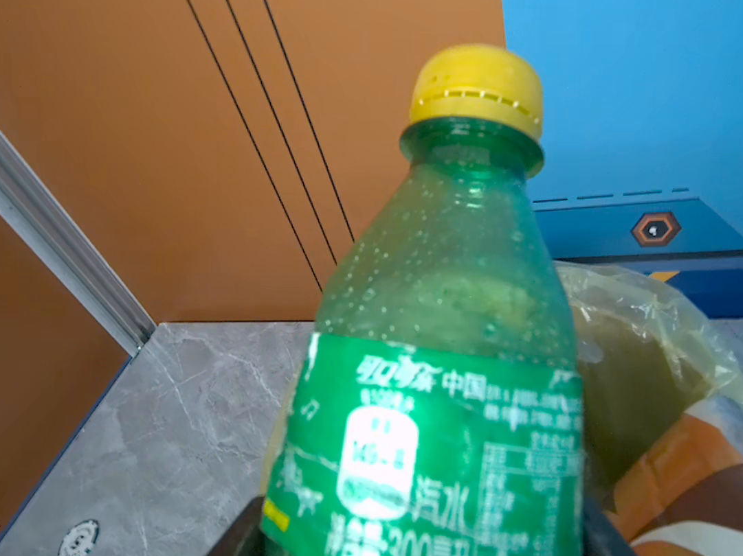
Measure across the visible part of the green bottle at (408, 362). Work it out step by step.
Real span ≈ 4.7 cm
Edges: (305, 362), (575, 362)
Apparent span = 575 - 305 = 270 px
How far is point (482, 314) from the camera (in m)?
0.075
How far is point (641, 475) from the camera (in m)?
0.152
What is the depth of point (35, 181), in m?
0.592
